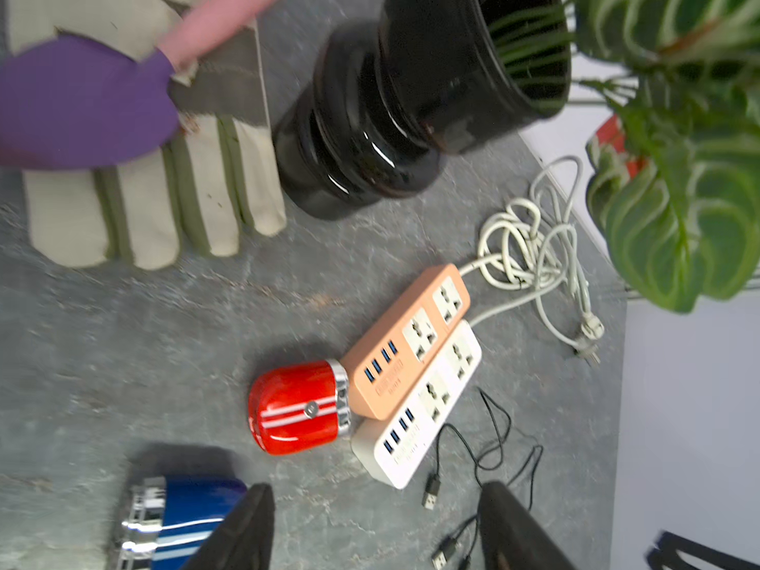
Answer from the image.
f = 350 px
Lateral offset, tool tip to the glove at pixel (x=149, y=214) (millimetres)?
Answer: left: 128 mm
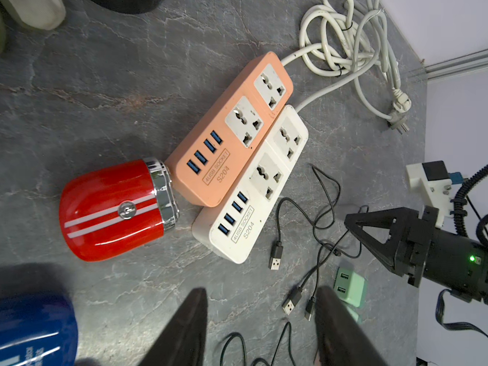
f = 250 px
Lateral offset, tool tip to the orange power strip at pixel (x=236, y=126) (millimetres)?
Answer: left: 18 mm
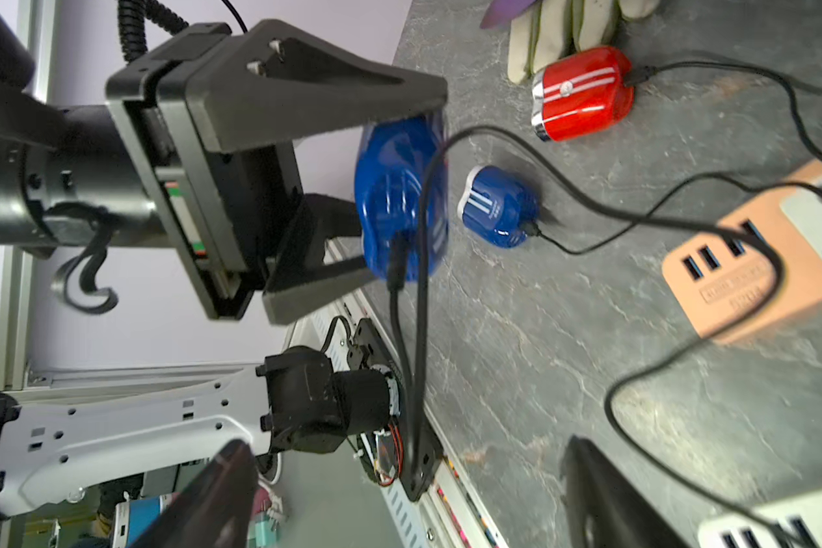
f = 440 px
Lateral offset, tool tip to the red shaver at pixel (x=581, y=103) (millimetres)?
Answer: right: 119 mm
